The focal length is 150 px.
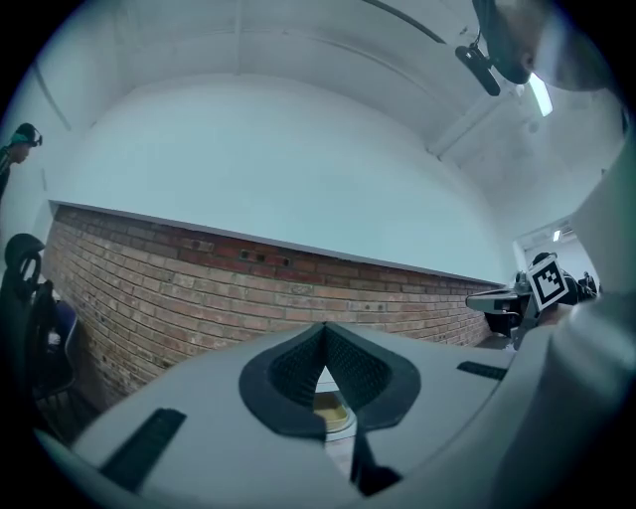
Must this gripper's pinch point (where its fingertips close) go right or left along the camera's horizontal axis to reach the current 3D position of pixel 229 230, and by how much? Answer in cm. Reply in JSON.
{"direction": "left", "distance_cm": 36.0}

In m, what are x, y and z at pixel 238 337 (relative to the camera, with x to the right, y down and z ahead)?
(-0.347, 0.367, 0.550)

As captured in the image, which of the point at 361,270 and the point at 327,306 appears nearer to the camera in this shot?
the point at 327,306

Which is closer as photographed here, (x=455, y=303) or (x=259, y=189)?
(x=259, y=189)

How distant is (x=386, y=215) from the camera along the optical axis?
2.594 ft

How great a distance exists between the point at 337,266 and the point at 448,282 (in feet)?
3.427

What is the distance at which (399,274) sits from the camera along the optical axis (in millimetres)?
873

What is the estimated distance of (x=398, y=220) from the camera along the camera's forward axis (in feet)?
2.673

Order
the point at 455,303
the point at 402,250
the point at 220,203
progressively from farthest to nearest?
the point at 455,303, the point at 402,250, the point at 220,203

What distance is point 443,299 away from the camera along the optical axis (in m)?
0.960

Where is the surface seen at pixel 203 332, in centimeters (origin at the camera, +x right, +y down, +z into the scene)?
(-50.5, 34.8, 50.9)

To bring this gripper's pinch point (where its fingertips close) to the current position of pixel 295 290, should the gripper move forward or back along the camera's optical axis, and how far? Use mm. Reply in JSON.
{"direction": "forward", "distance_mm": 566}

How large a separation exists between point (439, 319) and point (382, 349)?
1.289 metres

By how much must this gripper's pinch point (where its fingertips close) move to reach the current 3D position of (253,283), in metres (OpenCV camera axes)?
(-0.301, 0.087, 0.521)

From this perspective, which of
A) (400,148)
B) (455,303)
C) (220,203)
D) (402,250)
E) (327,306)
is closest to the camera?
(220,203)

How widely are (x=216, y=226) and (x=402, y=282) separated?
3.395ft

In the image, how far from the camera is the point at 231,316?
22.27 inches

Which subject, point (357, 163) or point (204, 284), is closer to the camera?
point (204, 284)

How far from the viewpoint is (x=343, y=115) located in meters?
0.990

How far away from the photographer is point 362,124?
3.373ft

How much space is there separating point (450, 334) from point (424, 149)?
75.09 inches

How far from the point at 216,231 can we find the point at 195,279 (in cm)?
24.7

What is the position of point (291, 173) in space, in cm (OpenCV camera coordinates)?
(-13.7, -38.7, 67.8)

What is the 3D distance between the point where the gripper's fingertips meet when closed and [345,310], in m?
0.664

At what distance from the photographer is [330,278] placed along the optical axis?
2.425 feet

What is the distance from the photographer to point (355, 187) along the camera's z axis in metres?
0.776

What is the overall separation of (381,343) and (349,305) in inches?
27.56
